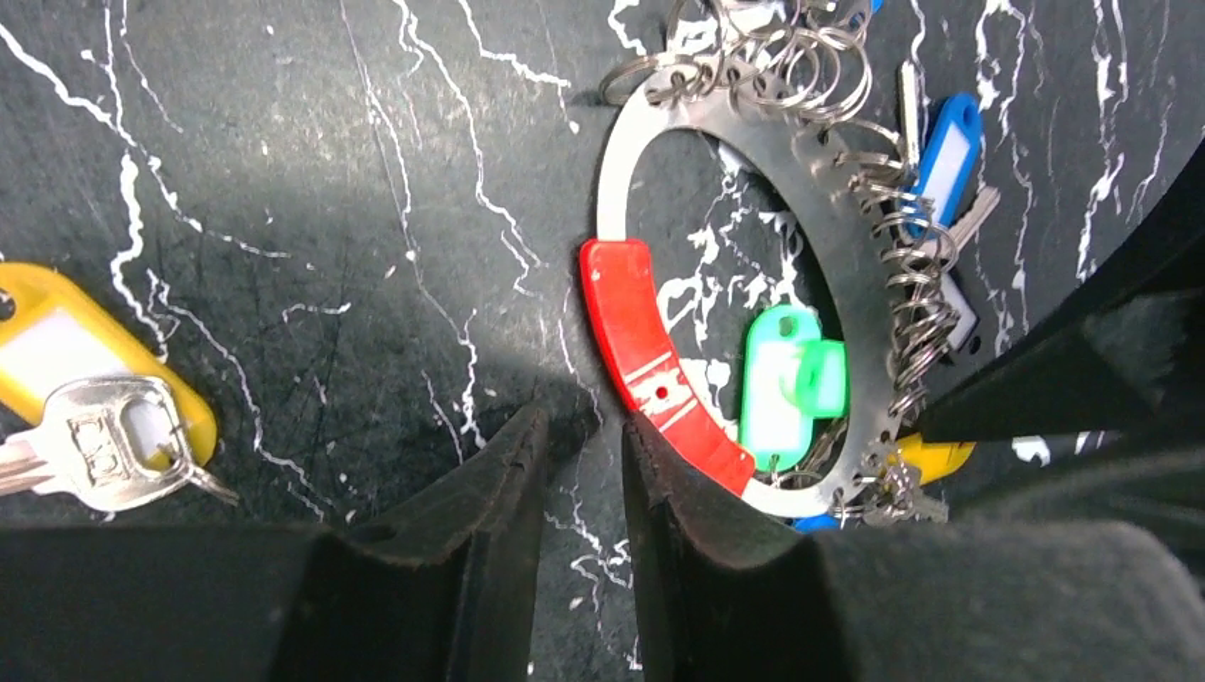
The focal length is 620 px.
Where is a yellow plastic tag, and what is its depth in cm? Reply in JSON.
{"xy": [64, 344], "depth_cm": 10.6}
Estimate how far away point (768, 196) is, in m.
0.17
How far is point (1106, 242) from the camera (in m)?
0.24
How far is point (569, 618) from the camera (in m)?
0.17
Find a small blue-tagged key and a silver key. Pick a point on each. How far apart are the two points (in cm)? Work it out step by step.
Small blue-tagged key: at (951, 149), depth ≈ 18.8 cm
Silver key: at (73, 455), depth ≈ 10.9 cm
Offset across the image ≈ 21.9 cm
Depth offset = 18.8 - 10.9 = 7.9 cm
Straight-line distance = sqrt(offset across the image^2 + depth offset^2) = sqrt(21.9^2 + 7.9^2) = 23.3 cm
